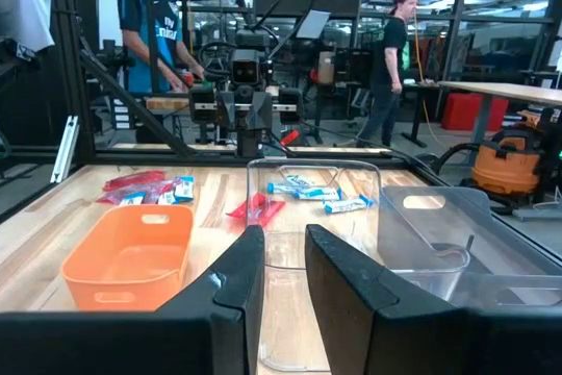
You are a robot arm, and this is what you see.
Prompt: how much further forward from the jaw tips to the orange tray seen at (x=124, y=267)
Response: 23.4 centimeters more.

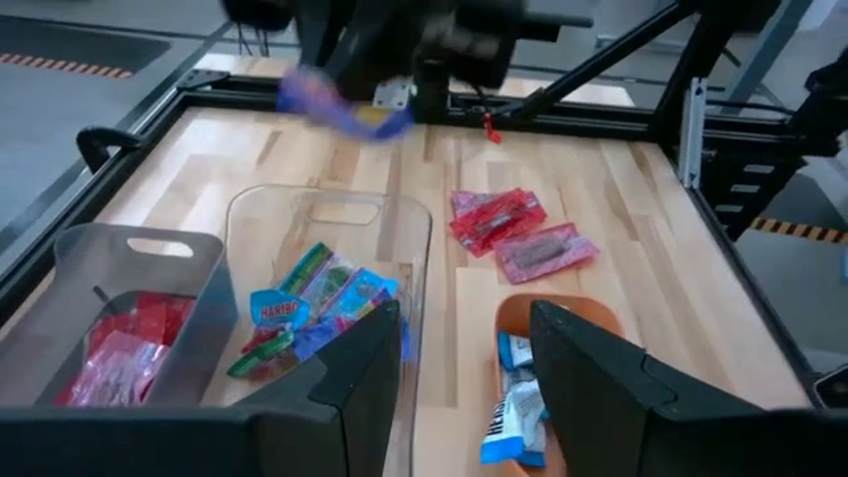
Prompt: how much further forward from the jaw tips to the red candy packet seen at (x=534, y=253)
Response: 34.4 centimeters more.

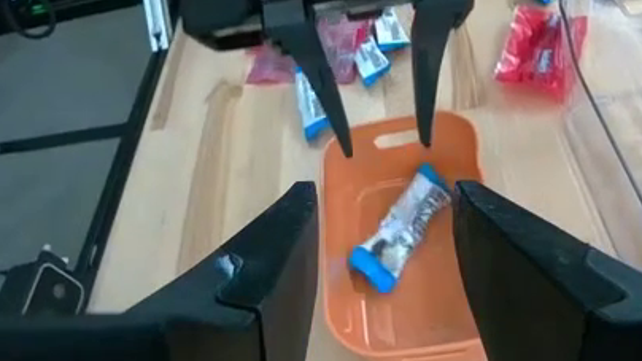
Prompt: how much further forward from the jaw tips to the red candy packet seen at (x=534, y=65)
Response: 33.2 centimeters more.

